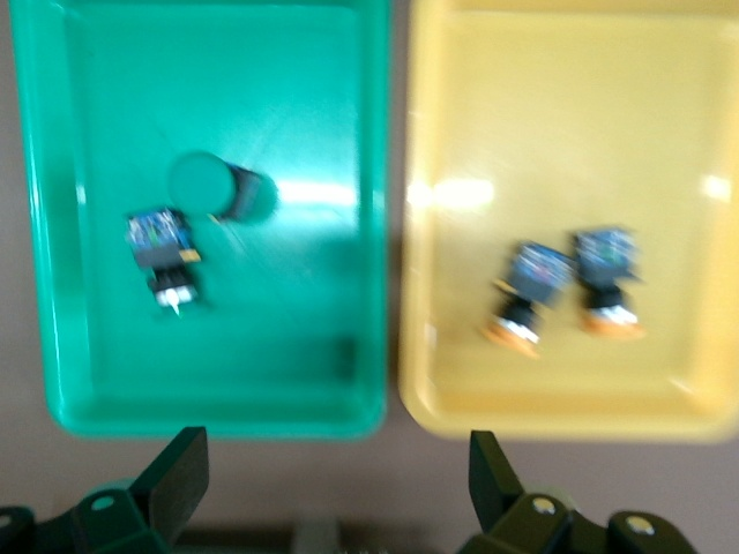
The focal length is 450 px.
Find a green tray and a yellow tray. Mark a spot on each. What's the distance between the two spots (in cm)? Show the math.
Green tray: pixel (273, 87), depth ≈ 32.5 cm
Yellow tray: pixel (562, 118), depth ≈ 32.8 cm
Offset across the image ≈ 21.5 cm
Depth offset = 32.8 - 32.5 = 0.3 cm
Distance = sqrt(offset across the image^2 + depth offset^2) = sqrt(21.5^2 + 0.3^2) = 21.5 cm
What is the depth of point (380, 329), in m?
0.329
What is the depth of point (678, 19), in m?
0.320
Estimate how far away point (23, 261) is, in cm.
34.0
